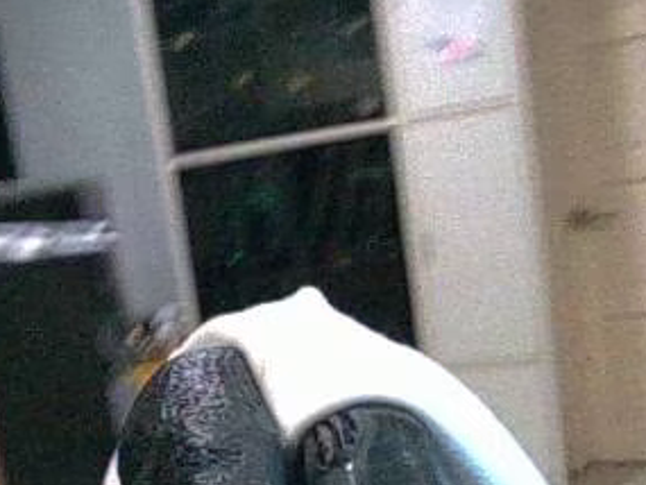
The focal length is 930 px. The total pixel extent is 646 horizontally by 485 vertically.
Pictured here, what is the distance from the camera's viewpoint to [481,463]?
0.293 ft

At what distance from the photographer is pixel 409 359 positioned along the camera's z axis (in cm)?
9.0

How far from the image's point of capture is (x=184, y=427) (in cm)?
7.4

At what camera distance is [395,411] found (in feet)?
0.267

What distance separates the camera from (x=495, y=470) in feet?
0.297

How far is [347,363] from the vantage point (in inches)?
3.50

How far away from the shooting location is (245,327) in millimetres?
102
